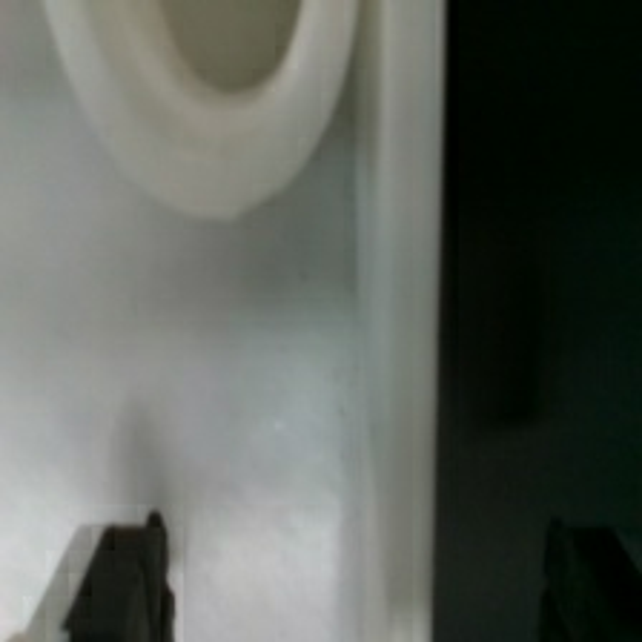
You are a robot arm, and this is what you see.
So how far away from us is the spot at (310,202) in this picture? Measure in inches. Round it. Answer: ~4 in
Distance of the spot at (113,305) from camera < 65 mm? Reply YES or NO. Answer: NO
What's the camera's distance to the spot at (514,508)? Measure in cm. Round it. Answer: ~11 cm
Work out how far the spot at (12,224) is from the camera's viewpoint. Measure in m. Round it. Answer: ~0.09 m
